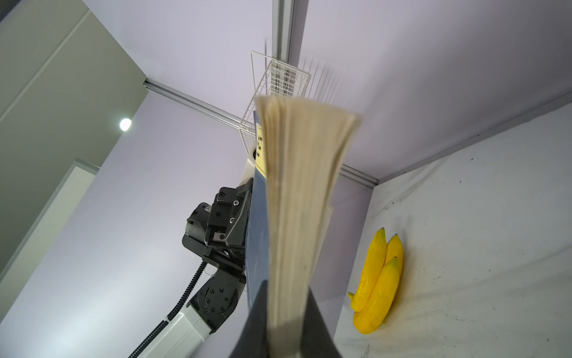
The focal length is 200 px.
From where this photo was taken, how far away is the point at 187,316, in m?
0.299 m
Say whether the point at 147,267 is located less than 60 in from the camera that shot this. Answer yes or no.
Yes
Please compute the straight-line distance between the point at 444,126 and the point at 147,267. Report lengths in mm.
883 mm
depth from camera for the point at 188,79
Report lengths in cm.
64.3 cm
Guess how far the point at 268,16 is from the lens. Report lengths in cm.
34.1 cm
